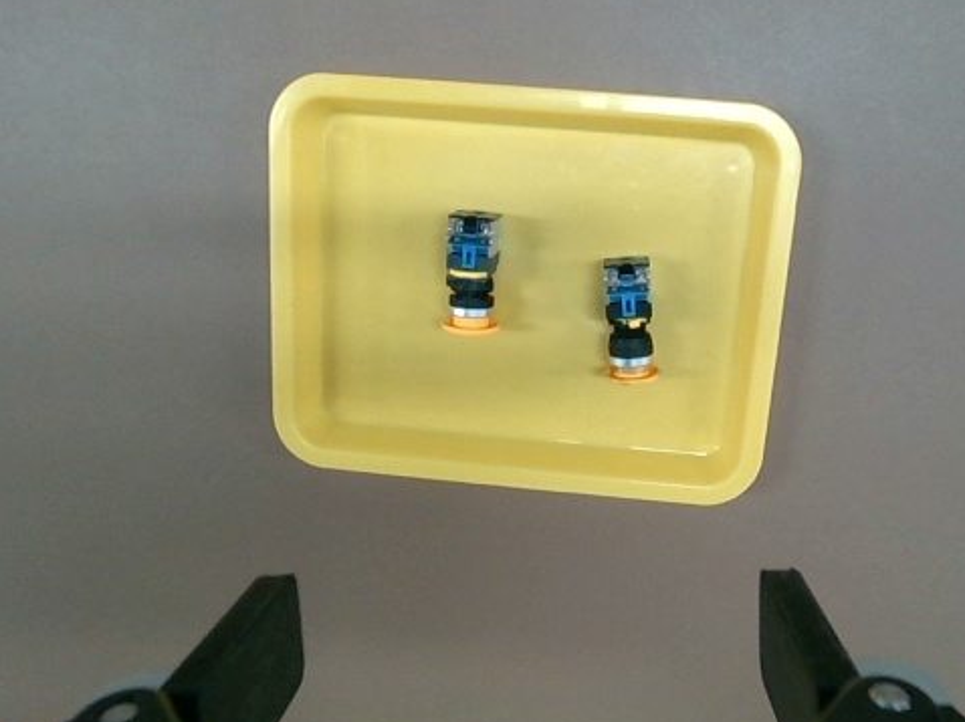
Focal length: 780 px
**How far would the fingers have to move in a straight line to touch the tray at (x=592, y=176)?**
About 14.7 in from the tray at (x=592, y=176).

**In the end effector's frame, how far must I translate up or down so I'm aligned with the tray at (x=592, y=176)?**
You'd move 4.0 in up.

